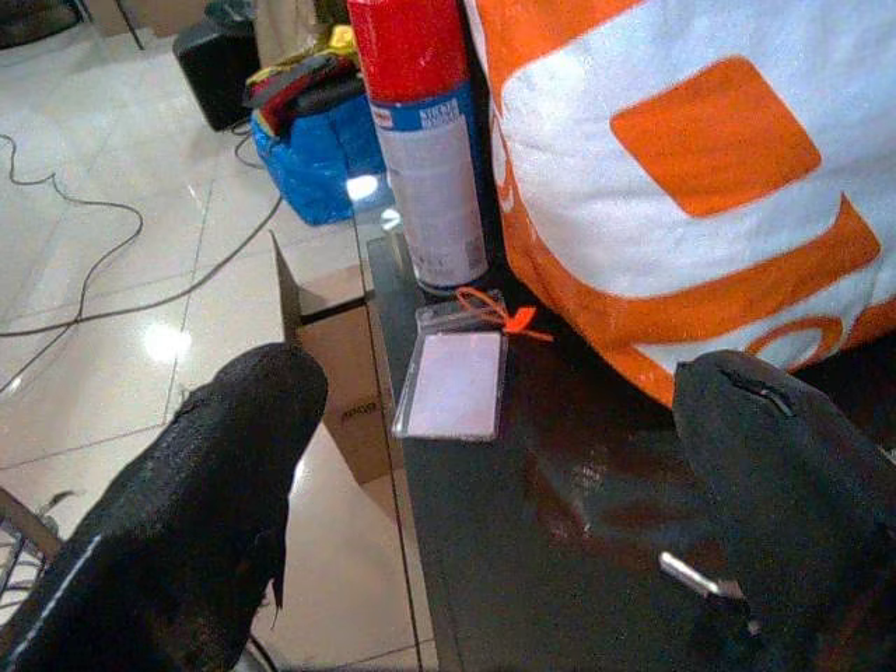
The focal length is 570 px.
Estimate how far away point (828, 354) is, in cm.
30.0
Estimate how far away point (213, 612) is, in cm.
6.4
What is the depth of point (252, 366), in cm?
8.4
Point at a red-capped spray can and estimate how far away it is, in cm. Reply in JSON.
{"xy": [412, 49], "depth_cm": 29.7}
